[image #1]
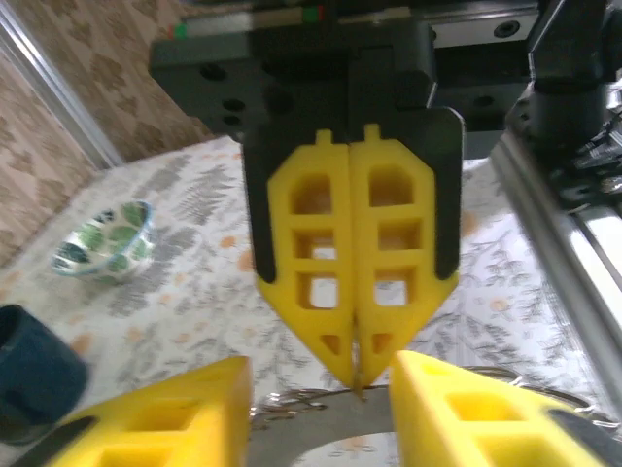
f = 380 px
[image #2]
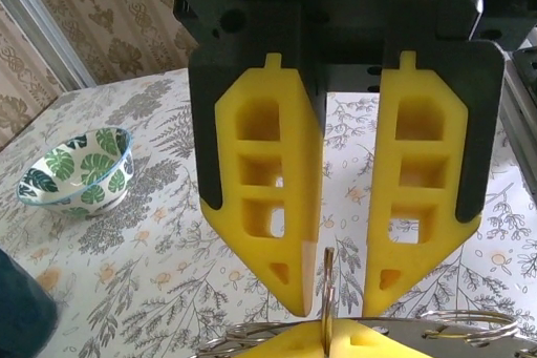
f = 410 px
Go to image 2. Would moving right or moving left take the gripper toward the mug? left
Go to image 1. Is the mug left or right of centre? left
